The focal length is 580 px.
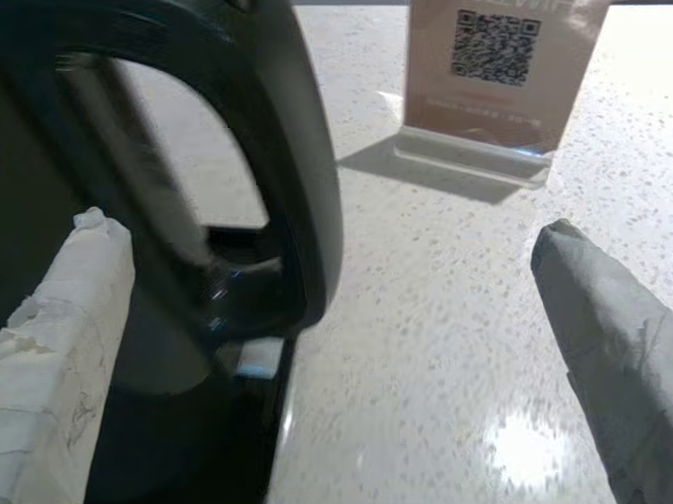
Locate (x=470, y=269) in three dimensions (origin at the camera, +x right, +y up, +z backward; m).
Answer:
(0.076, -0.011, -0.342)

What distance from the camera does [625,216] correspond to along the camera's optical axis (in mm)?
358

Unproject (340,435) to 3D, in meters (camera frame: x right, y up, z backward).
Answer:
(0.001, -0.093, -0.289)

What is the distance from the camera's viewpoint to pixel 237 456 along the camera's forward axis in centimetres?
27.2

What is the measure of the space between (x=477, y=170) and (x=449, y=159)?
20mm

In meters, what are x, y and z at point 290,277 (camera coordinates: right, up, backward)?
(-0.015, -0.008, -0.182)

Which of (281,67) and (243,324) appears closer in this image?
(281,67)

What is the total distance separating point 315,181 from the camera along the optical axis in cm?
15.2

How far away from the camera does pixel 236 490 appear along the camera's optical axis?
0.263 metres

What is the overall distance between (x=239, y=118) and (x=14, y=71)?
5.1 cm

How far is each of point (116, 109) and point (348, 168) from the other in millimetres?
254

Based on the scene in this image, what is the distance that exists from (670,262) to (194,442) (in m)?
0.277

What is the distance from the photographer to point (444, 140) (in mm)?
399

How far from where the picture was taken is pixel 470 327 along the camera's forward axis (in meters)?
0.321

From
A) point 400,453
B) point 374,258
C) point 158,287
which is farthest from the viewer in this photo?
point 374,258

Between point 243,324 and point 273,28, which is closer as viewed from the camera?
point 273,28

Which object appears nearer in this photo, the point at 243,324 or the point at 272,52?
the point at 272,52

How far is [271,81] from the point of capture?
0.124m

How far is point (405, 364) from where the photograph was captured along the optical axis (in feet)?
1.017

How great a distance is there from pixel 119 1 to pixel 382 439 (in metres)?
0.236

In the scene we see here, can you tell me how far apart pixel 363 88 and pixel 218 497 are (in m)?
0.306

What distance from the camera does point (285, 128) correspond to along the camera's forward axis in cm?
13.3

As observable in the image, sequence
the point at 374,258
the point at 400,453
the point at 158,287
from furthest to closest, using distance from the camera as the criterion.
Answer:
the point at 374,258 → the point at 400,453 → the point at 158,287
